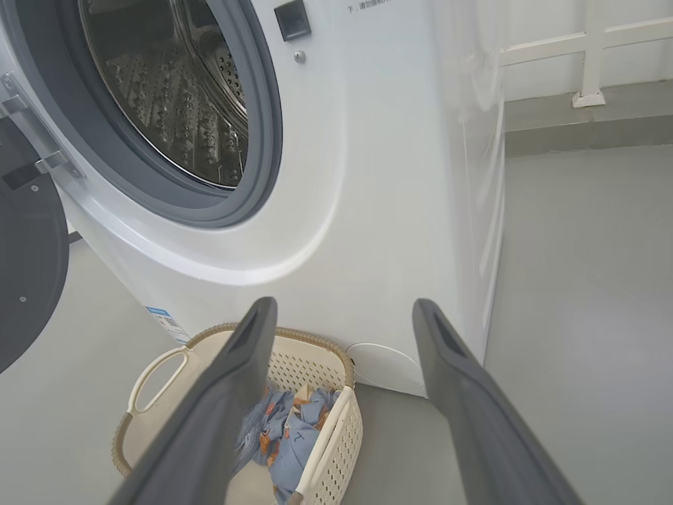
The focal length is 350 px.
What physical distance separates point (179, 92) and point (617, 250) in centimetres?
85.8

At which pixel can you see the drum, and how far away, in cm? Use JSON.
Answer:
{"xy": [181, 91], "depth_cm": 67.8}

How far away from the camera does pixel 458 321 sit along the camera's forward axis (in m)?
0.34

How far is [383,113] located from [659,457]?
47.1cm

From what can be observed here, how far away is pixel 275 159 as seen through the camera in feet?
1.11

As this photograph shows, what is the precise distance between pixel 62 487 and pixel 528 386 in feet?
2.55

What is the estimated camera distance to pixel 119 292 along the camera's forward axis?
1.06 m

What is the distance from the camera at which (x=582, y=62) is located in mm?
945

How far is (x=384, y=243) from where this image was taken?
31.9cm

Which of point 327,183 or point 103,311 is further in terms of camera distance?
point 103,311

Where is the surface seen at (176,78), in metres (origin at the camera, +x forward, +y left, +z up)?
(0.664, 0.302, 0.325)

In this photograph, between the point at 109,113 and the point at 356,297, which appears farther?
the point at 109,113

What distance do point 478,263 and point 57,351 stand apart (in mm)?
1078

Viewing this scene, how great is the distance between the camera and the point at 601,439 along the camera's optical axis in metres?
0.39

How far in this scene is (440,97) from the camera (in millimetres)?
230

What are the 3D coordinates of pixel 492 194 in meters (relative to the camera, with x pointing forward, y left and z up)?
(0.497, -0.220, 0.082)

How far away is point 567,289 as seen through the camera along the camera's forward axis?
577mm

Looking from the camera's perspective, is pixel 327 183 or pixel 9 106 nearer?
pixel 327 183
